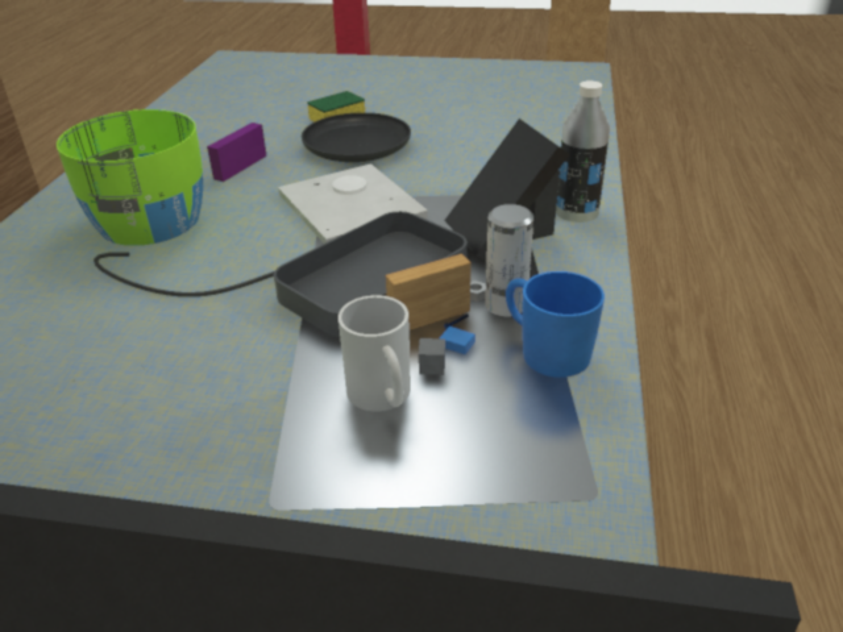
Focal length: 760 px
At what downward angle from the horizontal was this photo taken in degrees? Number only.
36
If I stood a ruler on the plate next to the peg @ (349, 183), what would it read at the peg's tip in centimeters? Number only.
0.7
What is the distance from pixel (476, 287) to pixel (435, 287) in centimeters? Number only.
9.6
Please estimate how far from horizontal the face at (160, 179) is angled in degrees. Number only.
88
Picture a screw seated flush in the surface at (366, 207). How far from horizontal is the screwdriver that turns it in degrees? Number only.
90
